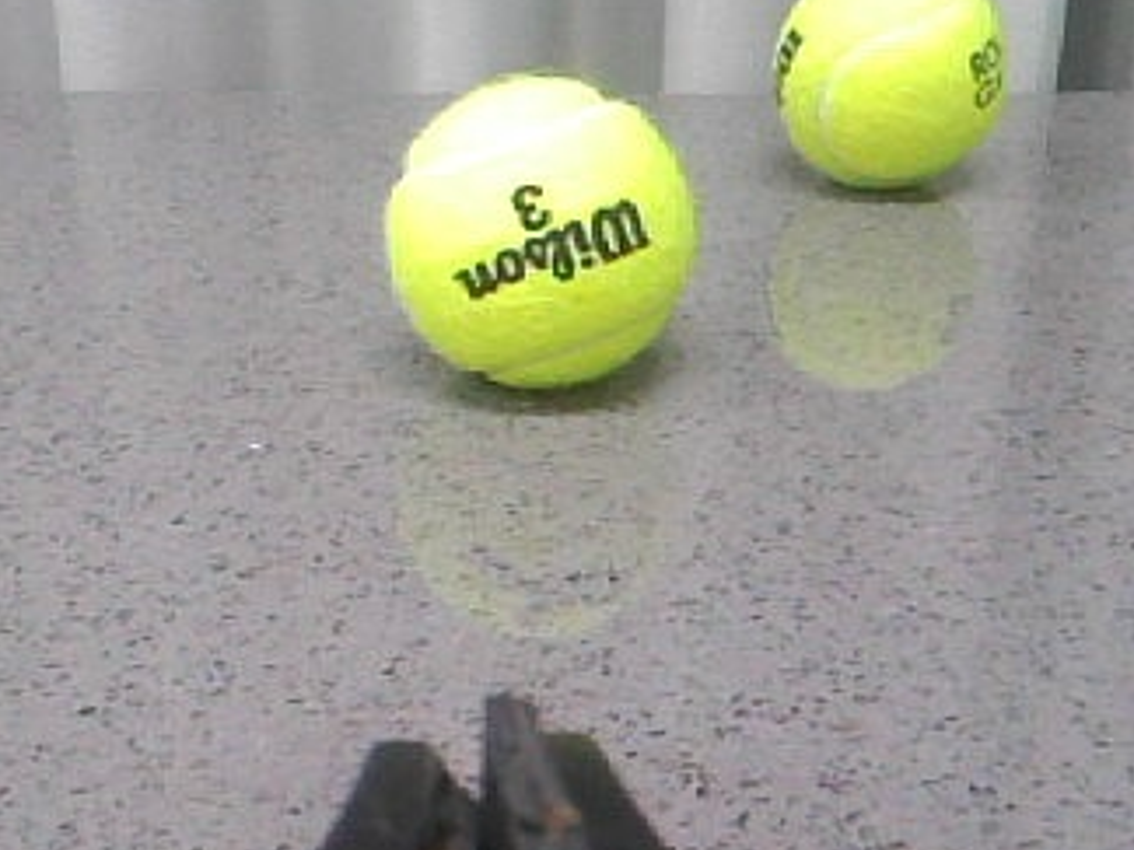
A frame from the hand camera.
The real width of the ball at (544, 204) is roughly 6 cm.
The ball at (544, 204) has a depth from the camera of 35 cm.
